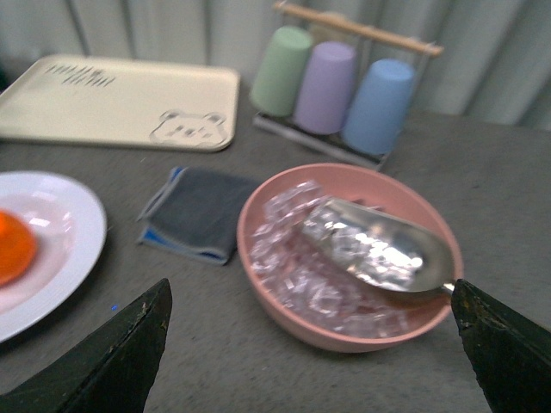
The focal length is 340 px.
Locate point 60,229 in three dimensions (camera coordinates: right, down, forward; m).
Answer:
(-0.249, 0.022, 0.393)

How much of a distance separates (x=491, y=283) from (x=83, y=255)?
1.525ft

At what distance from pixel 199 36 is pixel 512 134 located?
64.3 cm

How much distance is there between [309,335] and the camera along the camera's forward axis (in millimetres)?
274

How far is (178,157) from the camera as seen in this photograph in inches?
20.32

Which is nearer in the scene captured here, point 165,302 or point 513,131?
point 165,302

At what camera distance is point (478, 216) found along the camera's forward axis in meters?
0.50

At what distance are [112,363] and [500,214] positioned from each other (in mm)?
567

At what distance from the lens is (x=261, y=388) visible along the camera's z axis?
11.98 inches

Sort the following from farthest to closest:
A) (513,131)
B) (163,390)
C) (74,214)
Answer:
1. (513,131)
2. (74,214)
3. (163,390)

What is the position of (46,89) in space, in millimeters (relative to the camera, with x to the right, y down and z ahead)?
(-405, -214, 600)

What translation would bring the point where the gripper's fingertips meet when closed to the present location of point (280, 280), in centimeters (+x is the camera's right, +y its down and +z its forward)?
(-0.4, 4.2, 21.7)

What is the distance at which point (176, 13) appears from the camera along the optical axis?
2.001 ft

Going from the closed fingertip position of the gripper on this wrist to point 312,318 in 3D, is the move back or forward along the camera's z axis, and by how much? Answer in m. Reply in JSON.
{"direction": "forward", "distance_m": 0.193}

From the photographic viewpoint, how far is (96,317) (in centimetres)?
33.7

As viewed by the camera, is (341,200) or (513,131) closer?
(341,200)

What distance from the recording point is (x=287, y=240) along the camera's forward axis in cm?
35.4

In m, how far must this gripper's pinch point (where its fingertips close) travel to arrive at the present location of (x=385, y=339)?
0.19

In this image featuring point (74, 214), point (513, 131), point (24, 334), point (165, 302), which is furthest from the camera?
point (513, 131)

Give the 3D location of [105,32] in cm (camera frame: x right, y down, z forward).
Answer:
(-31.9, -33.4, 63.5)

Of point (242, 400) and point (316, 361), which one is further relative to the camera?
point (316, 361)

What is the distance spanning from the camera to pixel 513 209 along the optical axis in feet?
1.69

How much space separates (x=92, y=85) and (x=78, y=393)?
691 mm

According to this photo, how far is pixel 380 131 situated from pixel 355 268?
228mm

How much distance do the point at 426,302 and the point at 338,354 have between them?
0.11 metres

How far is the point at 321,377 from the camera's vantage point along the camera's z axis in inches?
12.44

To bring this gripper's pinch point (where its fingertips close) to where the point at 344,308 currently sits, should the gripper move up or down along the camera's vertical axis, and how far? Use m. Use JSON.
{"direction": "down", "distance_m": 0.065}
